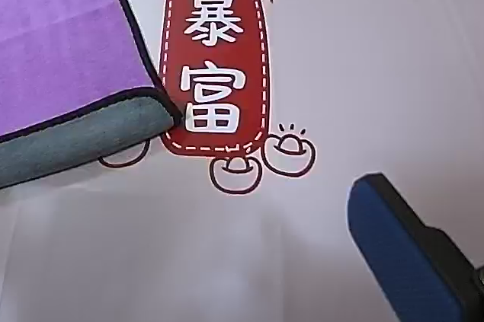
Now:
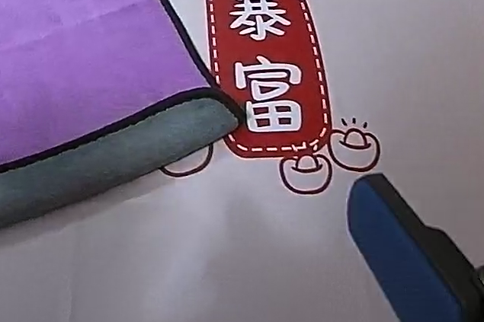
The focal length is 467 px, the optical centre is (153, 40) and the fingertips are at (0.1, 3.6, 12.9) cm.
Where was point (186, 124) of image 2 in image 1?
[124, 120]
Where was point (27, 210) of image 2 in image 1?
out of view
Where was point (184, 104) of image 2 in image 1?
[126, 102]
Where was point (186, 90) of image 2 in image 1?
[129, 88]
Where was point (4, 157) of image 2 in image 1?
out of view
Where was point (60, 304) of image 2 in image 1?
out of view
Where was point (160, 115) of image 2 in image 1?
[103, 110]
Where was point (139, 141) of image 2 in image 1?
[80, 133]
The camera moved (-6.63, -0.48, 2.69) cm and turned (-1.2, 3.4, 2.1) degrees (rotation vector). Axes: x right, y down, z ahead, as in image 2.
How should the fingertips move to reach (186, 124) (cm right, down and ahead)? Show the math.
Same point in image 1: (124, 120)
Lens distortion: small
With the camera's turn undone = (124, 120) rotated by (1.2, -3.4, -2.1) degrees = (99, 112)
Parallax in x = 99 − 186 = -87 px
Pixels from centre = 99 − 153 = -54 px
Depth = (focal length × move right − pixels from centre × move ahead) / parallax = (467 × (-6.63) − (-54) × 2.69) / (-87) = (-3096.21 − (-145.26)) / (-87) = -2950.95 / (-87) = 33.9 cm
Right of the camera = (x − centre x) × depth / focal length = (186 − 153) × 33.9 / 467 = 2.4 cm
Down from the camera = (y − centre y) × depth / focal length = (124 − 40) × 33.9 / 467 = 6.1 cm
Offset = (right, down, depth) − fingertips = (2.4, 6.1, 33.9) − (0.1, 3.6, 12.9) = (2.3, 2.5, 21.0) cm
Would the fingertips close on that exact spot? no
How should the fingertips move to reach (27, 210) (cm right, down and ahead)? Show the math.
Same point in image 1: out of view, so can't triangulate
Estimated depth ≈ 30.9 cm
Right of the camera ≈ -9.0 cm
Down from the camera ≈ 12.2 cm
Offset = (right, down, depth) − fingertips = (-9.0, 12.2, 30.9) − (0.1, 3.6, 12.9) = (-9.1, 8.6, 18.0) cm
Would the fingertips close on that exact spot? no
